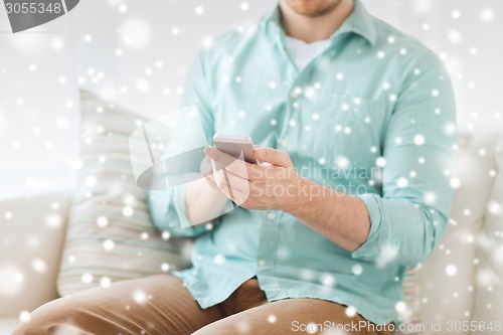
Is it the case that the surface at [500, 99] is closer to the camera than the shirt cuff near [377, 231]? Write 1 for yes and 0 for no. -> 0
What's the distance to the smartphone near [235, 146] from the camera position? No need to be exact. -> 139 cm.
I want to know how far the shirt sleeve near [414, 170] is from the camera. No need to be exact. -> 160 cm.
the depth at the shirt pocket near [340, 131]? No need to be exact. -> 166 cm.
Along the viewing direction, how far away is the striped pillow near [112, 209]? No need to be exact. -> 179 cm.
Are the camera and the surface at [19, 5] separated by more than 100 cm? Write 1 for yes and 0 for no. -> 1
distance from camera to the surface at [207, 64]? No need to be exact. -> 183 cm.
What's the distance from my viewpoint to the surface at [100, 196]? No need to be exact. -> 180 cm.
